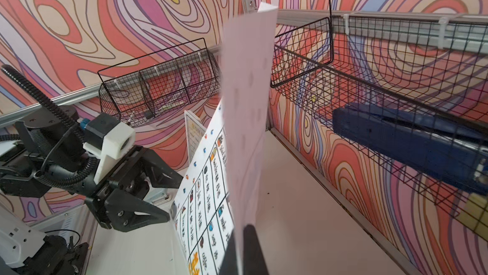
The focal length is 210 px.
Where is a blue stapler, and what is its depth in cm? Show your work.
Location: (442, 148)
Edge pixels: (425, 173), (445, 118)
Size in pixels = √((445 − 425)² + (173 − 118)²) = 59 px
True size ≈ 5.6 cm
Depth = focal length × true size ÷ size in pixels = 210 × 5.6 ÷ 59 = 19.9 cm
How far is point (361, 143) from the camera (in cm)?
25.1
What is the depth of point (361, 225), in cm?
55.0
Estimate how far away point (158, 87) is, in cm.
75.6
